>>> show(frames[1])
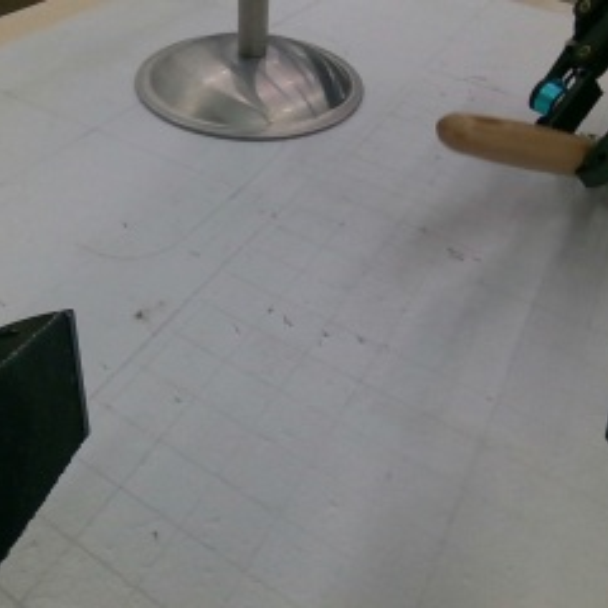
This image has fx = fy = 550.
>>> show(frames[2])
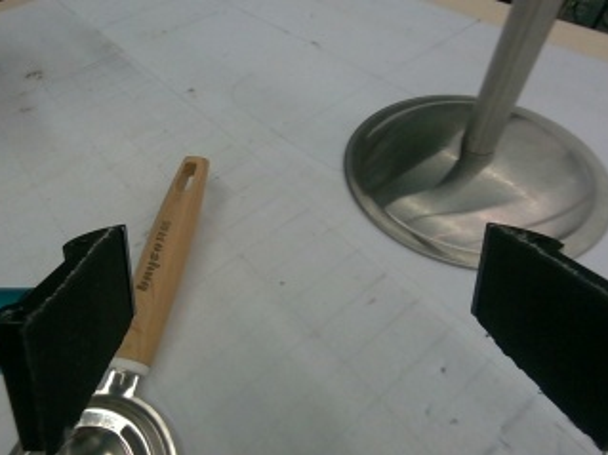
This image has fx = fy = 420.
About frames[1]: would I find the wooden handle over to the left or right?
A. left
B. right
B
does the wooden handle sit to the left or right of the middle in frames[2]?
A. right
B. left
B
